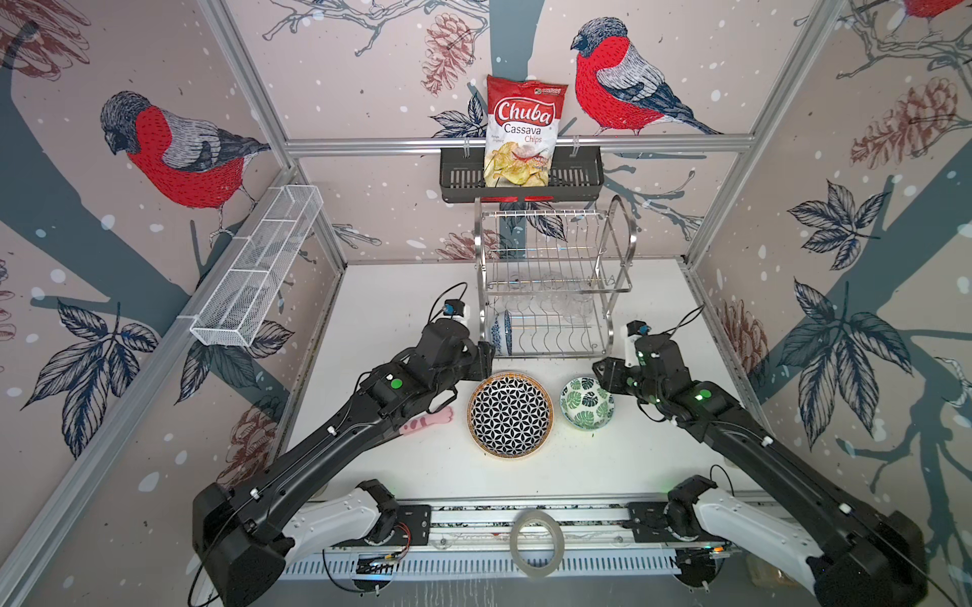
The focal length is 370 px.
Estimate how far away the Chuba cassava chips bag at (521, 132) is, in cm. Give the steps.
Actual span ≈ 16.5 cm
Endpoints: (486, 131), (556, 133)
Span in the image = √((556 - 486)² + (133 - 131)²) = 70 px
Depth = focal length · actual span / span in the image = 370 · 16.5 / 70 = 87.2 cm
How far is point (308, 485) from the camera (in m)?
0.429
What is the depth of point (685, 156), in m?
1.000
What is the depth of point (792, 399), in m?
0.846
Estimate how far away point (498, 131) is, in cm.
86.4
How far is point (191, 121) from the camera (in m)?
0.696
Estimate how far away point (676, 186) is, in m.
1.073
